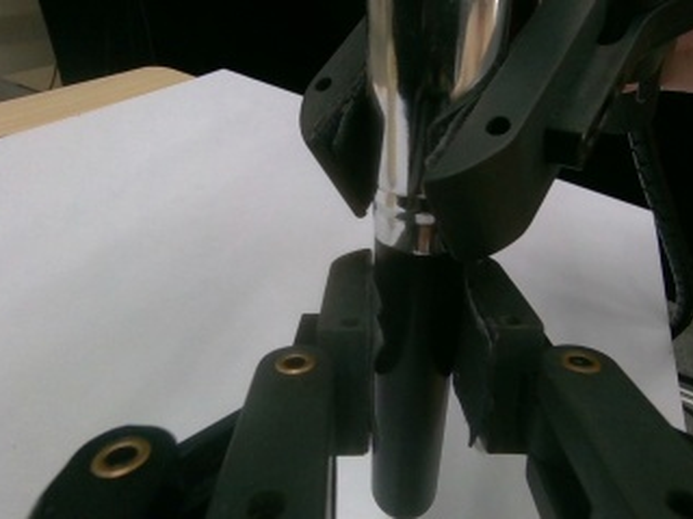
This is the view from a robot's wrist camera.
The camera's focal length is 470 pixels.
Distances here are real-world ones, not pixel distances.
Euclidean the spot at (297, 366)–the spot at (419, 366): 0.03 meters
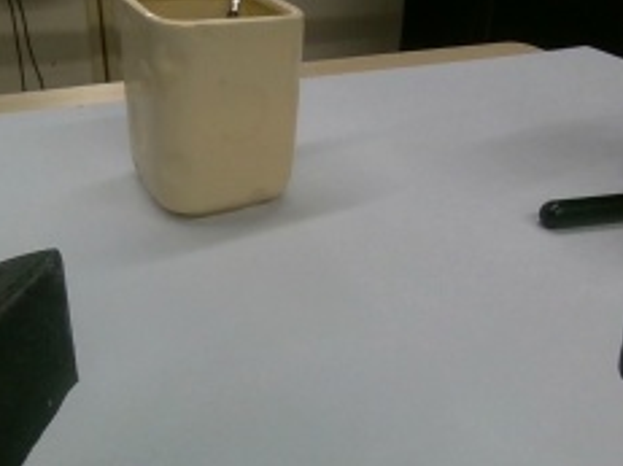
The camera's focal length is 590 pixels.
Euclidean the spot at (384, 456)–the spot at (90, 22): 1.45 meters
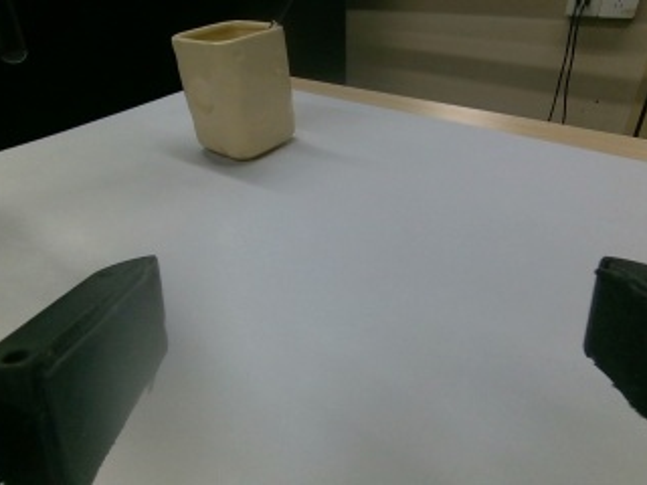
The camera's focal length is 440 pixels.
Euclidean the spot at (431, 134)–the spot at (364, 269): 0.22 meters
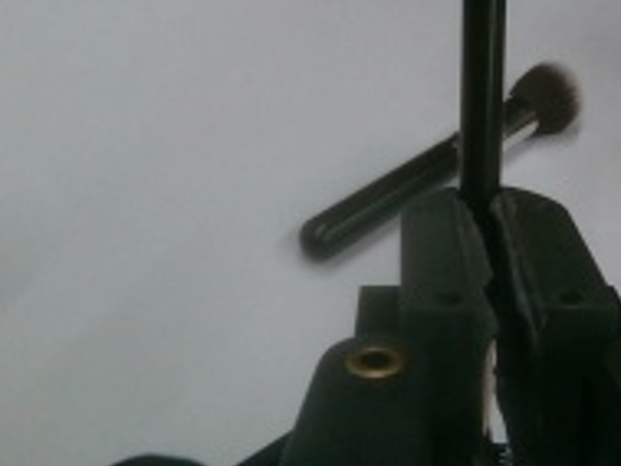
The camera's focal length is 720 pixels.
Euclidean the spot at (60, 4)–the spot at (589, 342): 0.34 meters
